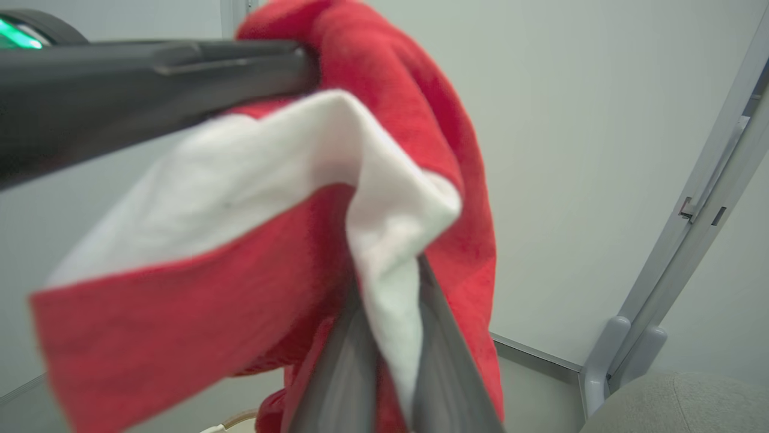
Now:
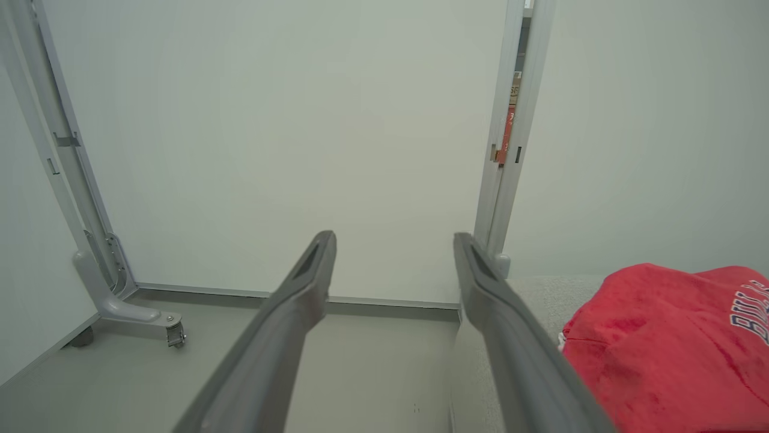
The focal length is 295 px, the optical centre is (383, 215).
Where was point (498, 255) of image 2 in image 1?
[653, 327]
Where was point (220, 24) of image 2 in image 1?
[406, 26]
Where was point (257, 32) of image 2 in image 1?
[440, 37]
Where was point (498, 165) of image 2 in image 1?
[688, 222]
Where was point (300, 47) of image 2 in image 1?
[481, 56]
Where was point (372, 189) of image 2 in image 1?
[518, 215]
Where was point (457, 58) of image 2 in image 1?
[669, 89]
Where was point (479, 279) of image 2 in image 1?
on the gripper
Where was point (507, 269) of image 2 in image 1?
[656, 349]
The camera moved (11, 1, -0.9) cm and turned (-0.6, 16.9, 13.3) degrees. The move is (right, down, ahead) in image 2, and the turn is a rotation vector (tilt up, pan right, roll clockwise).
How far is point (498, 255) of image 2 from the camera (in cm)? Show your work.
In image 1: (653, 327)
Lens distortion: too large to triangulate
Estimated depth ≈ 71.9 cm
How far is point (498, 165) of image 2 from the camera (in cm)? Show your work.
In image 1: (688, 222)
Lens distortion: too large to triangulate
Estimated depth ≈ 64.8 cm
